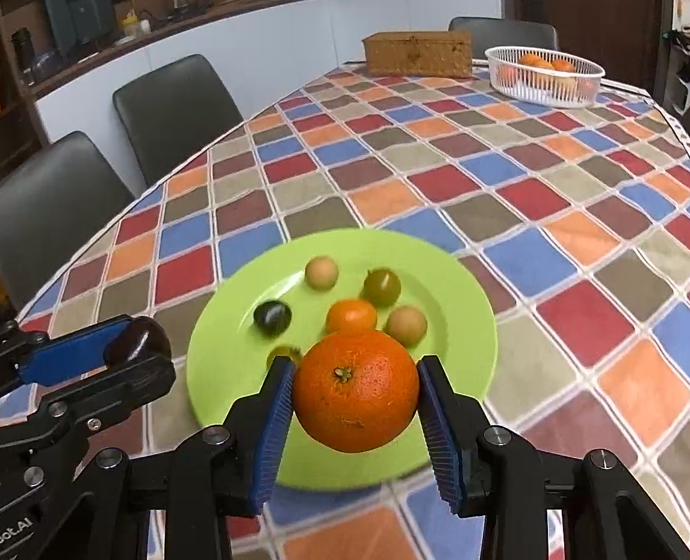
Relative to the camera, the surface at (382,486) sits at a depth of 19.0 cm.
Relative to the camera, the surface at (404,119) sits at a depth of 56.4 cm.
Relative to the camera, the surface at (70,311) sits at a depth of 34.4 cm.
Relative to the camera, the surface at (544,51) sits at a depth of 65.1 cm.
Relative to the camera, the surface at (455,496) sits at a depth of 7.0 cm.
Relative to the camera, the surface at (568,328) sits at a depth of 24.2 cm.
